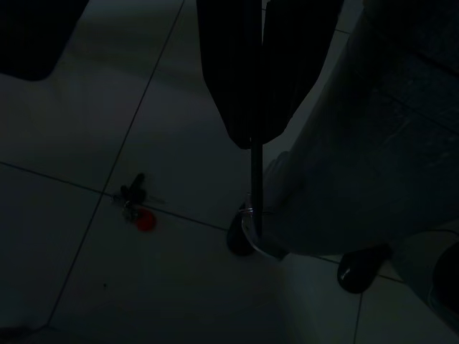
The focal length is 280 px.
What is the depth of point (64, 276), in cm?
54.1
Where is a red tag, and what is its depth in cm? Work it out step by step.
Position in the image: (145, 223)
Endpoints: (145, 209), (145, 231)
Span in pixels = 231 − 209 = 22 px
Physical span ≈ 4.3 cm
Depth = focal length × physical span / span in pixels = 280 × 4.3 / 22 = 54.7 cm
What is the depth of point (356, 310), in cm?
55.4
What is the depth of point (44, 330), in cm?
51.1
